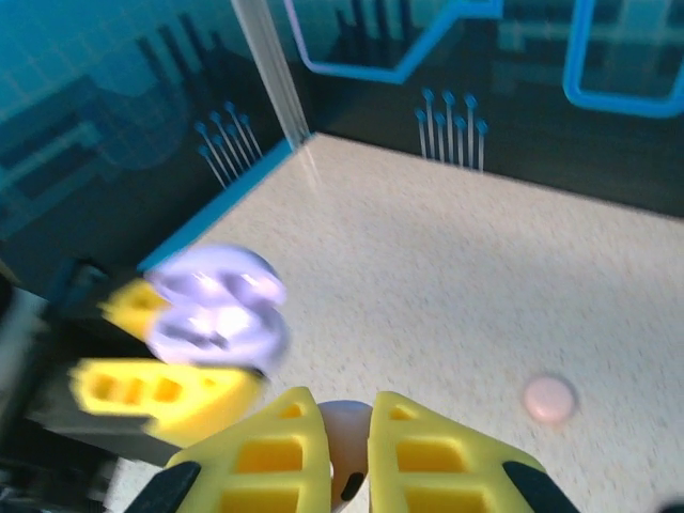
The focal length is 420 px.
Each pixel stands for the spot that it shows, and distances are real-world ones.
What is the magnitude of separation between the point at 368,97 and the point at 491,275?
402 millimetres

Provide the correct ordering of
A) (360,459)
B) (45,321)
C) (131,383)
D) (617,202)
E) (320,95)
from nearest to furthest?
1. (360,459)
2. (131,383)
3. (45,321)
4. (617,202)
5. (320,95)

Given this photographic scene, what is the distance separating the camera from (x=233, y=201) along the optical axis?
833 mm

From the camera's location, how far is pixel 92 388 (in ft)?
0.477

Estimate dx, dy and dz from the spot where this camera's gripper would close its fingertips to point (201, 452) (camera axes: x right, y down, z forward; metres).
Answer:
(-0.024, -0.004, -0.027)

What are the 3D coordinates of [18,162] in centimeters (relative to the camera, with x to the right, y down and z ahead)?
(-46.1, -13.9, 58.8)

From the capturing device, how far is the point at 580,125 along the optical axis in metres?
0.549

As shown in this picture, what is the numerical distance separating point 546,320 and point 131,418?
1.582ft

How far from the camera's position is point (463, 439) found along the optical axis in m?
0.070

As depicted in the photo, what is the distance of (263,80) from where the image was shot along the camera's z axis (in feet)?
2.767

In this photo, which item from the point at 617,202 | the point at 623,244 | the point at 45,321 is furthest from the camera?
the point at 617,202

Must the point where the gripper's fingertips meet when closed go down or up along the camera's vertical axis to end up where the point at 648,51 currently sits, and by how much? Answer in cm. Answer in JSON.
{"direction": "up", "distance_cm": 26.2}

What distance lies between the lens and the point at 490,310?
530mm

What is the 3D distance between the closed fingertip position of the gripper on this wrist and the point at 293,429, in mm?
22

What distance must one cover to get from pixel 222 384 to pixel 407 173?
65.5cm

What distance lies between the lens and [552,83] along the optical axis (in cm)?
53.7

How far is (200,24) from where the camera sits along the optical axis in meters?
0.714

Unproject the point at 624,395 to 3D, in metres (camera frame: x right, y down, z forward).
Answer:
(0.290, 0.140, 0.427)

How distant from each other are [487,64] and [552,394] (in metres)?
0.434

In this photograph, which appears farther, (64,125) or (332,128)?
(332,128)

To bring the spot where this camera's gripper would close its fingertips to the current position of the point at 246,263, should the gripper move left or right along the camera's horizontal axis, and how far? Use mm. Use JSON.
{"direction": "left", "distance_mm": 35}

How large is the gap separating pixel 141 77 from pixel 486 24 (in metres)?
0.531

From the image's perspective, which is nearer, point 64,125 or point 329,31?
point 64,125

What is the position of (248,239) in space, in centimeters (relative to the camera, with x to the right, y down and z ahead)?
(-16.6, -3.6, 73.2)

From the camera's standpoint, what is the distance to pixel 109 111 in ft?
2.146

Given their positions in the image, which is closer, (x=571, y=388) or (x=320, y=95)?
(x=571, y=388)

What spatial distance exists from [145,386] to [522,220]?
0.583m
